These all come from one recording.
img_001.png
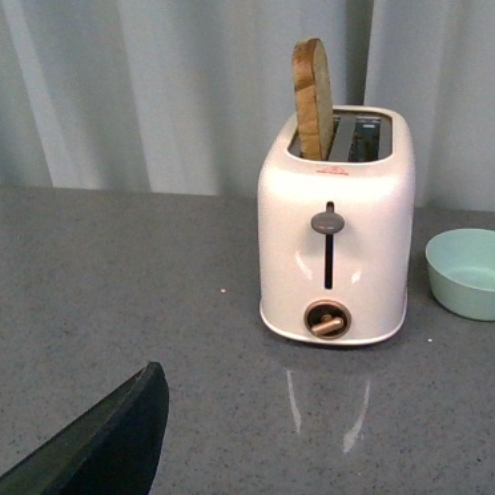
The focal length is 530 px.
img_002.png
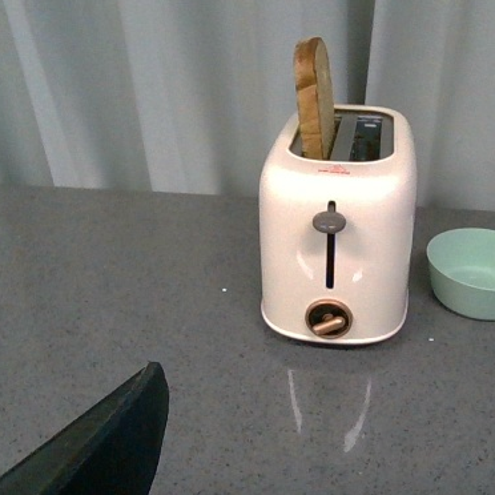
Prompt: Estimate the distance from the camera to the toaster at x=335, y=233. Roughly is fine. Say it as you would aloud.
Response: Forty centimetres

